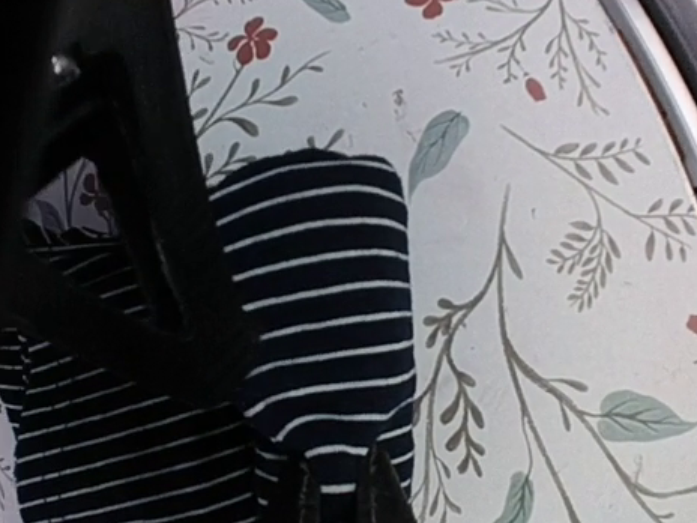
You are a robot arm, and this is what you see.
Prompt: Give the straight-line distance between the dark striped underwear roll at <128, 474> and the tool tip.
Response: Roughly 63 millimetres.

